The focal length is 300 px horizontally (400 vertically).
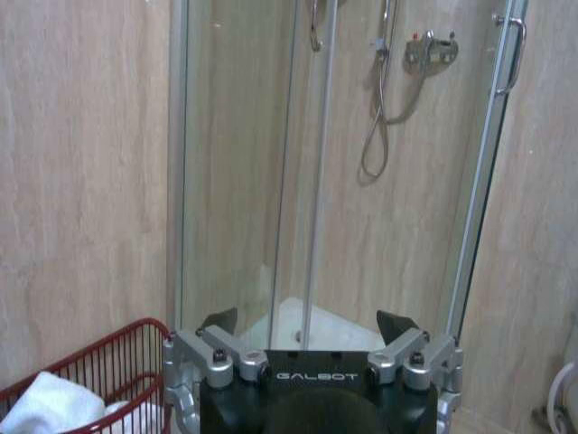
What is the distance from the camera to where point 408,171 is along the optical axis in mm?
1377

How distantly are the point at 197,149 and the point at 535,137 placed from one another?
4.275 feet

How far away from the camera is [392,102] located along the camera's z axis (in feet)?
4.584

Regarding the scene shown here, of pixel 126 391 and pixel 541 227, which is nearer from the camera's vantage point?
pixel 126 391

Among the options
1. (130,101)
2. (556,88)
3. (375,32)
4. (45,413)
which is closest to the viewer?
(45,413)

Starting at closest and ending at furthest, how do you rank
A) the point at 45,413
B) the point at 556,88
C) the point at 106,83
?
the point at 45,413
the point at 106,83
the point at 556,88

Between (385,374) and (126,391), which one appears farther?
(126,391)

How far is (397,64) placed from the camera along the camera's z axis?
137.4cm

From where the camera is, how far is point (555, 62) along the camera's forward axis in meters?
1.135

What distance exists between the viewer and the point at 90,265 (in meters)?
0.759

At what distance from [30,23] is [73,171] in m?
0.234

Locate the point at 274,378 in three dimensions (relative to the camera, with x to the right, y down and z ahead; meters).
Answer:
(-0.009, 0.053, 0.132)

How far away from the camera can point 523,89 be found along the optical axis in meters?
1.185

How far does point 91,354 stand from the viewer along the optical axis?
786 millimetres

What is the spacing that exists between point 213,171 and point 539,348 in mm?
1385

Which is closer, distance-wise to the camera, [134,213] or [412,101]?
[134,213]

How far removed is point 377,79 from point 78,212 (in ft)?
4.219

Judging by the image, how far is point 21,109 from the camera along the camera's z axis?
600 mm

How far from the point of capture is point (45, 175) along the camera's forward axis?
0.650 m

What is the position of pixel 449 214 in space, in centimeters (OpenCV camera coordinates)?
(67.1, -2.1, 125.8)

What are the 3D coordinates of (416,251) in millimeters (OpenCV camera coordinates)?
(580, 108, 1377)

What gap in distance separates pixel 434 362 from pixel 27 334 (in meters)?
0.870

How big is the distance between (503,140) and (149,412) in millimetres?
1455
